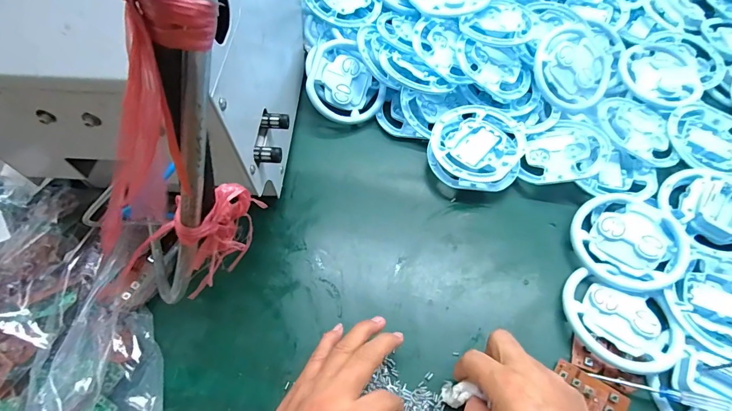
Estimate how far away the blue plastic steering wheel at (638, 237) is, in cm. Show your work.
Edges: (570, 241), (690, 241)
Physical size ~ 12.4 cm
Size in the image = 690 - 570 = 120 px
Focal length ~ 380 px
Distance from the camera = focal length * physical size / size in the image = 380 * 12.4 / 120 = 39.3 cm
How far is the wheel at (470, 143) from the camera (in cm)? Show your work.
Edges: (427, 148), (524, 148)
Physical size ~ 11.4 cm
Size in the image = 524 - 427 = 97 px
Distance from the camera = focal length * physical size / size in the image = 380 * 11.4 / 97 = 44.7 cm
